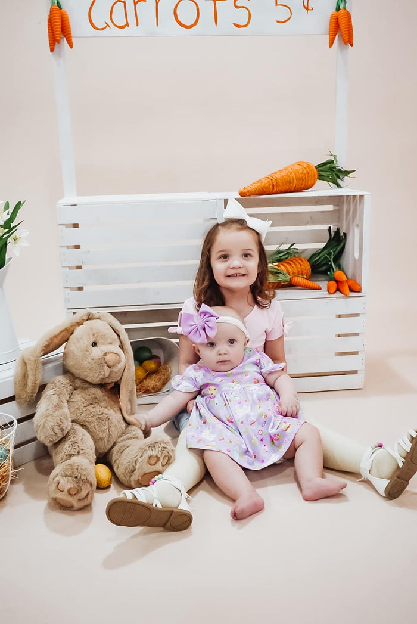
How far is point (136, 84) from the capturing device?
10.8 feet

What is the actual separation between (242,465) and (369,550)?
43cm

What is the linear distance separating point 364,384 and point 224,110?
5.74 ft

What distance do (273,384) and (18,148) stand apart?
222 centimetres

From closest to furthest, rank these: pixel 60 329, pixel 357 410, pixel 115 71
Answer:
pixel 60 329
pixel 357 410
pixel 115 71

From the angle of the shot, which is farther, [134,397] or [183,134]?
[183,134]

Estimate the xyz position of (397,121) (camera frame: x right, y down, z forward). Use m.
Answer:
(1.08, -1.09, 3.45)

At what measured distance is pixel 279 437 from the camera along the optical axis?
1.81 meters

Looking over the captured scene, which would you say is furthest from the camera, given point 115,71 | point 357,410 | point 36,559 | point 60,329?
point 115,71

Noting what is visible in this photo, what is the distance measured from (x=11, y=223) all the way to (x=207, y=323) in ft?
2.38

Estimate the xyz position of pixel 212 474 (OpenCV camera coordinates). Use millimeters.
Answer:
(13, 473, 1754)

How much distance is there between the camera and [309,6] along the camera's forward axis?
2.41 m

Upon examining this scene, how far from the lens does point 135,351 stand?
248 cm

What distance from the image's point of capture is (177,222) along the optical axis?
2.81 meters

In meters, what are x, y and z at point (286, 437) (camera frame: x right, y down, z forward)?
(0.24, 0.38, 1.81)

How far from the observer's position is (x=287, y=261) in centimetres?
256

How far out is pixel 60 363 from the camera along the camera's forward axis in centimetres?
199

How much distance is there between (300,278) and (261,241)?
42cm

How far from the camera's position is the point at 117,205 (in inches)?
89.4

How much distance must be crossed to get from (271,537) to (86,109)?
259 centimetres

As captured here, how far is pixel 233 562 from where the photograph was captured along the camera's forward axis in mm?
1460

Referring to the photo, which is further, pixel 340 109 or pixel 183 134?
pixel 183 134

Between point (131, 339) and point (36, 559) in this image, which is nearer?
point (36, 559)
